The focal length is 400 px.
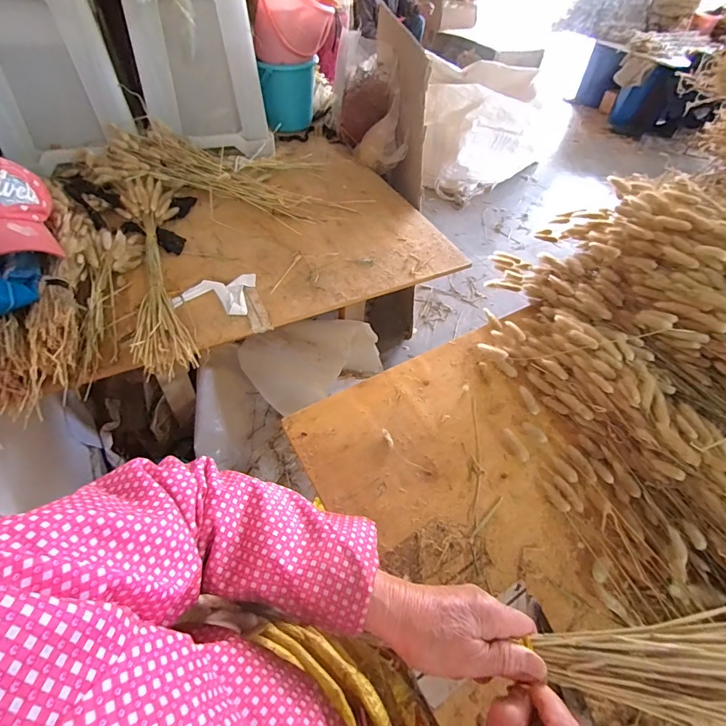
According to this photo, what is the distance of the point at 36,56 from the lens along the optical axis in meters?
0.81

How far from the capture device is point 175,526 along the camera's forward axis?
0.964 feet

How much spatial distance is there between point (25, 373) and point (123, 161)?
53.3 centimetres

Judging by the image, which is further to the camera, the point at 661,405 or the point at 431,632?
the point at 661,405

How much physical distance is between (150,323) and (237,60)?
74.7 cm

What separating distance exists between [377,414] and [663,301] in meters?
0.46

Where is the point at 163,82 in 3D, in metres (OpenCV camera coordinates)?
(-0.471, -0.668, 0.917)

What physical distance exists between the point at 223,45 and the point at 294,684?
3.940 ft

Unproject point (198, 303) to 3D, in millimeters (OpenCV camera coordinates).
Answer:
(-302, -114, 736)

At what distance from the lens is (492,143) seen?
2.07 meters

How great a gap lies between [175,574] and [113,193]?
961 mm

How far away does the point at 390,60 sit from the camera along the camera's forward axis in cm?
105.0

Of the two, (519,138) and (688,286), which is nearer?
(688,286)

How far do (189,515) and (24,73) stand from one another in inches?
41.37

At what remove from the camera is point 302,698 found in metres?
0.29

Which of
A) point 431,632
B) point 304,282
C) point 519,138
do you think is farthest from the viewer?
point 519,138

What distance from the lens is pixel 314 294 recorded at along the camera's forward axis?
78.5cm

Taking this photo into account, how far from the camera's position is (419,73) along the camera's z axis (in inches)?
32.41

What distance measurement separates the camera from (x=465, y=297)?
1683 millimetres

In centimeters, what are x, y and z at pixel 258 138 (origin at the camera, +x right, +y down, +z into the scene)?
(-29.0, -63.0, 108.9)

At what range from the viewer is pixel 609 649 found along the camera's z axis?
0.31 m

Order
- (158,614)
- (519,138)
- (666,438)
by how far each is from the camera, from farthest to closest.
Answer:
1. (519,138)
2. (666,438)
3. (158,614)

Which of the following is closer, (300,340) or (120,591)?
(120,591)
